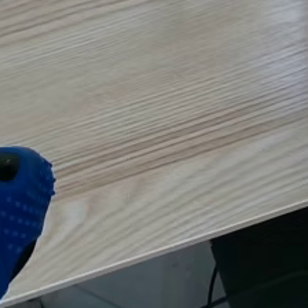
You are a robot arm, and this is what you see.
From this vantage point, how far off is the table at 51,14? 28.6 centimetres.
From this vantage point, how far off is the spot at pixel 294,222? 44.4 centimetres.
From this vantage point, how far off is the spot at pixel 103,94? 27.0 centimetres.
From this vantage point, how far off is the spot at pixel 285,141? 24.9 centimetres.
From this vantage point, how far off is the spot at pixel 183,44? 27.0 centimetres.
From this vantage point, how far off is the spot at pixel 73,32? 28.1 centimetres.
